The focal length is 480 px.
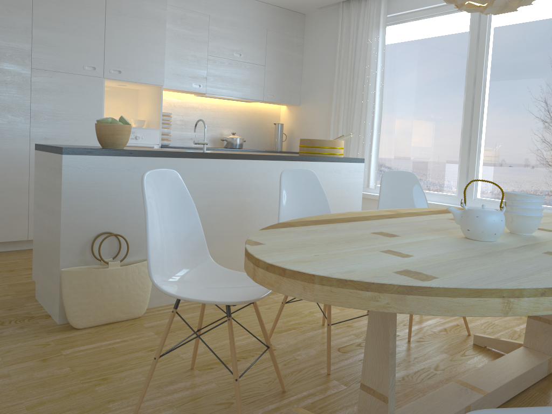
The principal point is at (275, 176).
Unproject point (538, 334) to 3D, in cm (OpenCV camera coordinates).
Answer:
(127, 76, 230)

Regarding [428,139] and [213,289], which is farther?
[428,139]

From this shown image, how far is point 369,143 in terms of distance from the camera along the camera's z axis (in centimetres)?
521

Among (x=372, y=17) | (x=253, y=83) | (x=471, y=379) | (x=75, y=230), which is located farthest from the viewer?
(x=253, y=83)

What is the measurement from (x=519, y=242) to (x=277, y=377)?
1.16 meters

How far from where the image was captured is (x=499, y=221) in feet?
5.33

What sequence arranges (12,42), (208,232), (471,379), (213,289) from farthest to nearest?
(12,42)
(208,232)
(471,379)
(213,289)

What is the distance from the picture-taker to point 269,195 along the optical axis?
3392mm

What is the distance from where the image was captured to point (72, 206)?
2545 millimetres

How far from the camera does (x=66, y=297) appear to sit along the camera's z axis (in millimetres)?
2455

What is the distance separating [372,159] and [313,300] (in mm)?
4165

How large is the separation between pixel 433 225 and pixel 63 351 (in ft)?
5.86

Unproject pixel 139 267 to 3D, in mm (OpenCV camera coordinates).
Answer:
(-763, 506, 2676)

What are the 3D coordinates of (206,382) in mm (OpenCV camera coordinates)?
(-294, 874, 2027)

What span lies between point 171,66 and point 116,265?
9.57 feet

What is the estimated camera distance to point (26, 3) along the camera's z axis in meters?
3.92

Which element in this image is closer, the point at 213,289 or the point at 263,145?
the point at 213,289

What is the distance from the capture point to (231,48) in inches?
214

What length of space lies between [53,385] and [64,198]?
3.15ft

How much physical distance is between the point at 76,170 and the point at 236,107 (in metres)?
3.62

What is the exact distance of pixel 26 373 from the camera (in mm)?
2021

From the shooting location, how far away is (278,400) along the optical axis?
1.91m

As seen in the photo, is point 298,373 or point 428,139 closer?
point 298,373
